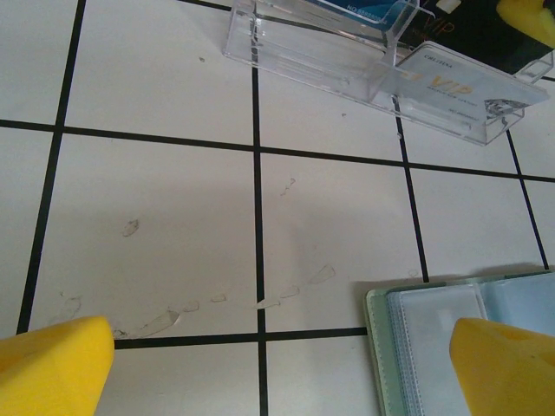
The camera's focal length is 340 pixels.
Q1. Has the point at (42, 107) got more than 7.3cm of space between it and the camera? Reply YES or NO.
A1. YES

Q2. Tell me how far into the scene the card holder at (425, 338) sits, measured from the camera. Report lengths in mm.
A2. 174mm

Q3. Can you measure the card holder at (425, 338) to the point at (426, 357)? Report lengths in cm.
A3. 0.9cm

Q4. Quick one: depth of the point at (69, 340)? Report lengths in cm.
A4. 7.7cm

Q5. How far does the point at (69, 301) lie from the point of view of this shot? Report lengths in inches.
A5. 5.7in

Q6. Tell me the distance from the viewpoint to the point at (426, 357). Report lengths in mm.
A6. 171mm

